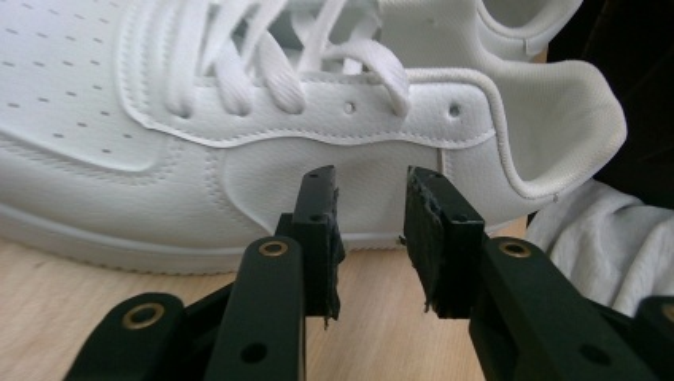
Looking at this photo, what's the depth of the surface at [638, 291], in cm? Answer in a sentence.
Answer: From where the picture was taken, the surface at [638, 291] is about 22.2 centimeters away.
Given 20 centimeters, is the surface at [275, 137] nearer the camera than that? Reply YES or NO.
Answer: YES
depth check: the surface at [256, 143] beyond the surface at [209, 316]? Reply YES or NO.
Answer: YES
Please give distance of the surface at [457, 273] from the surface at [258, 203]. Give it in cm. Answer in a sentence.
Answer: The estimated distance from the surface at [258, 203] to the surface at [457, 273] is 6.6 centimeters.
